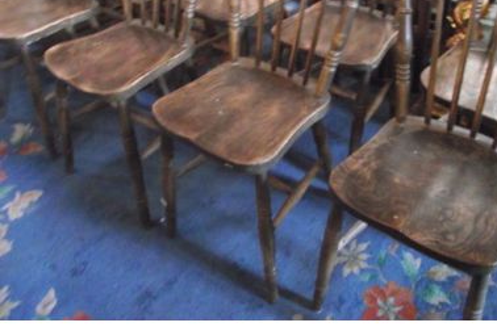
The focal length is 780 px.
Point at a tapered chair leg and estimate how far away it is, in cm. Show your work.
Position in the image: (134, 163)
Endpoints: (121, 101), (146, 226)
Size in pixels = sqrt((146 - 121)^2 + (226 - 101)^2) = 127 px
Physical size ≈ 34.4 cm
Distance from the camera = focal length * physical size / size in pixels = 780 * 34.4 / 127 = 211.3 cm
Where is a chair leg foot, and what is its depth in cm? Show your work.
Position in the image: (266, 235)
Endpoints: (260, 175), (272, 302)
Size in pixels = sqrt((272 - 260)^2 + (302 - 175)^2) = 128 px
Physical size ≈ 31.2 cm
Distance from the camera = focal length * physical size / size in pixels = 780 * 31.2 / 128 = 190.1 cm
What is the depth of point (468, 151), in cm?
183.4
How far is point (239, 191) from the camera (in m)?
2.342
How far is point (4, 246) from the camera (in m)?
2.138
